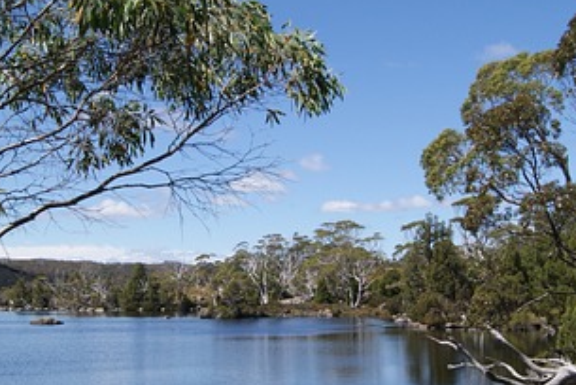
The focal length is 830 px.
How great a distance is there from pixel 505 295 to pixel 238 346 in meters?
21.8

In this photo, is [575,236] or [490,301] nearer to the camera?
[575,236]

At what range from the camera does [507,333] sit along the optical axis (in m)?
63.2

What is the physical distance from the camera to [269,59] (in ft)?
21.5

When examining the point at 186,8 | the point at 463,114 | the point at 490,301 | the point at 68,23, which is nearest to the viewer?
the point at 186,8

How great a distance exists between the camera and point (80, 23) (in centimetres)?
579

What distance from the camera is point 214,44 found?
6.20 meters

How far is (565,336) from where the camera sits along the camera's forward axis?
32.3 meters

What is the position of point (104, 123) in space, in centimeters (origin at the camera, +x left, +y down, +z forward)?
(156, -58, 705)

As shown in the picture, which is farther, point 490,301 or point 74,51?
point 490,301

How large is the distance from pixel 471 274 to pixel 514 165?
49323 mm

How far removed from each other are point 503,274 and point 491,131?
34923 mm

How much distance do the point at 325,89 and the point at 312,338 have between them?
60.2 meters

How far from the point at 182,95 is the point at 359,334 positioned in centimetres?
6271

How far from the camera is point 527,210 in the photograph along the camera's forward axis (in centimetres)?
2420

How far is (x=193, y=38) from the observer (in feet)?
20.0

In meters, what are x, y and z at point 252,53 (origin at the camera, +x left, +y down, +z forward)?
(0.28, -1.07, 6.50)

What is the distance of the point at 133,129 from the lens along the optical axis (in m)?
7.00

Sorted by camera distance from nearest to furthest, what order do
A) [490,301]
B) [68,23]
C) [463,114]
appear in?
[68,23] < [463,114] < [490,301]

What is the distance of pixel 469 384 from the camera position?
35.1m

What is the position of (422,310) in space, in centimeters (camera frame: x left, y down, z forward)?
(-1214, 1072, 7509)

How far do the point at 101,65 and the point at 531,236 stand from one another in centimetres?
2054

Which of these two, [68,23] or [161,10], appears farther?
[68,23]
